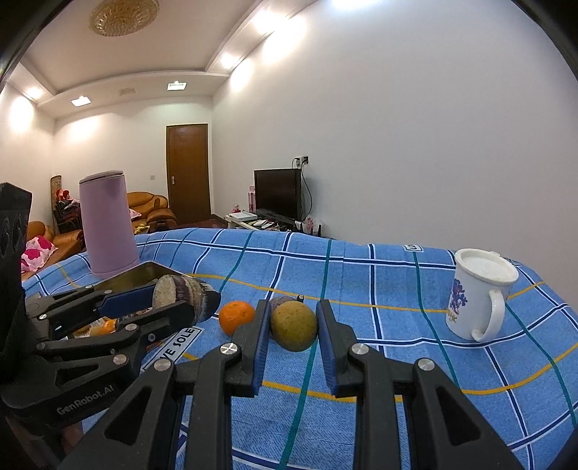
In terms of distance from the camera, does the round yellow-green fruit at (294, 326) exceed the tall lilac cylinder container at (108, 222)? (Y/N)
N
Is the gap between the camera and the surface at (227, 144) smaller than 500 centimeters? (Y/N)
Y
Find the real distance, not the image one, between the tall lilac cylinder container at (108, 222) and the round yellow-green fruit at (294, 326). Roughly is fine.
47 centimeters
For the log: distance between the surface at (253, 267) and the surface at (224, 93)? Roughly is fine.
401 centimeters
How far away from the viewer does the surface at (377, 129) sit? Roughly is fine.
119 centimeters
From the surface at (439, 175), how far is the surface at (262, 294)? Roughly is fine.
115 centimeters
